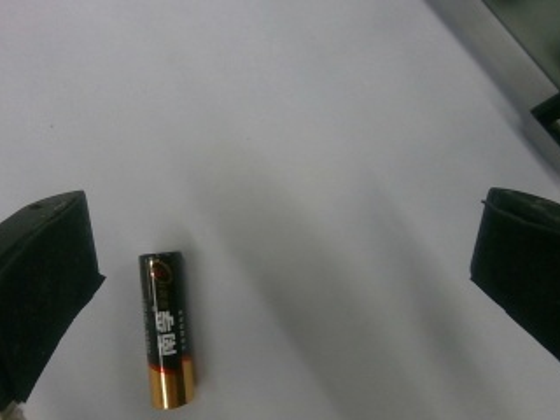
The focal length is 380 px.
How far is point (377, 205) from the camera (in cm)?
12.8
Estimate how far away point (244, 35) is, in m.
0.135
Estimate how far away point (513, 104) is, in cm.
12.5
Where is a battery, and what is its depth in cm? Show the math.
Position in the image: (168, 329)
Edge pixels: (146, 332), (186, 329)
Size in the image = sqrt((186 - 146)^2 + (332 - 329)^2) = 40 px
Physical size ≈ 1.3 cm
Distance = focal length * physical size / size in the image = 380 * 1.3 / 40 = 12.3 cm
